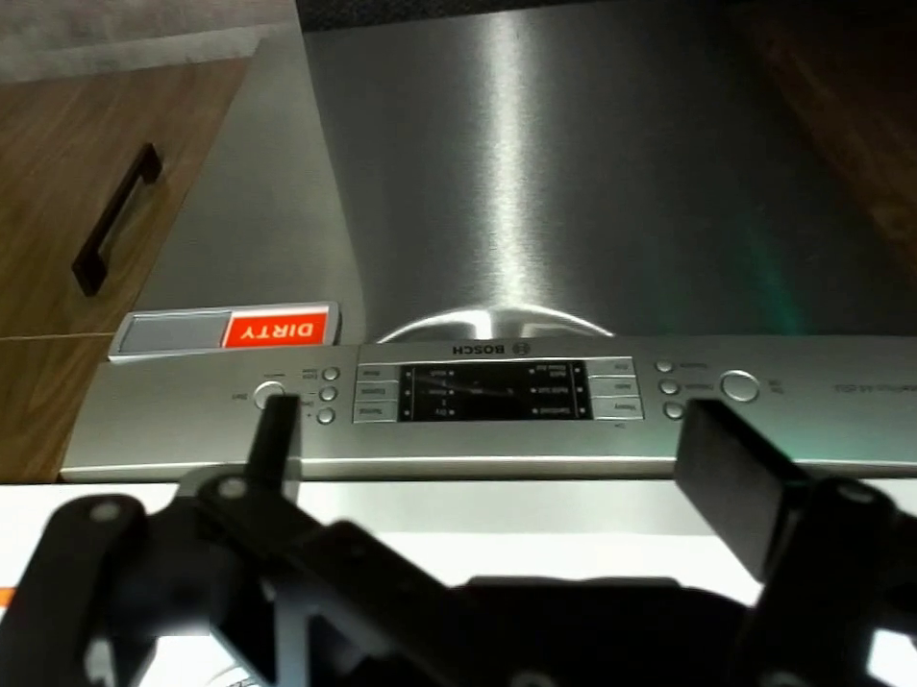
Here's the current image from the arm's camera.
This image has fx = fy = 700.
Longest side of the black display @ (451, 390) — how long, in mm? Roughly 119 mm
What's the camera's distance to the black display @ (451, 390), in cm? Roughly 45.8 cm
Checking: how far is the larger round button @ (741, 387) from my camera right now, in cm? Roughly 43.0 cm
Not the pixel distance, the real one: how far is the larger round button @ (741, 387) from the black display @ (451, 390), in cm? Roughly 17.5 cm
